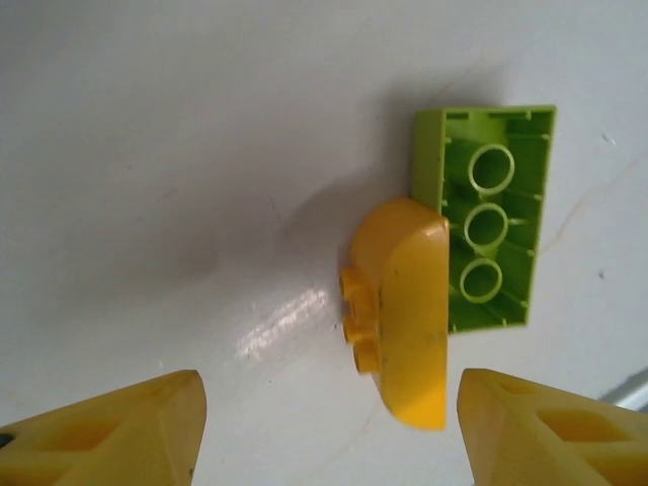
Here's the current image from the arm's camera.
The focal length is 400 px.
1. What distance separates the spot at pixel (x=343, y=464) from the camera? (in millimeters) Digits only.
153
2. What distance is the spot at pixel (x=565, y=400) from the camera at? (in millimeters) Digits only.
73
3. Where along the depth axis is the spot at pixel (x=191, y=313), counting from the camera? (in millimeters) Digits only.
125
4. Say the depth of the spot at pixel (x=398, y=130). (in millimeters) Digits only.
119
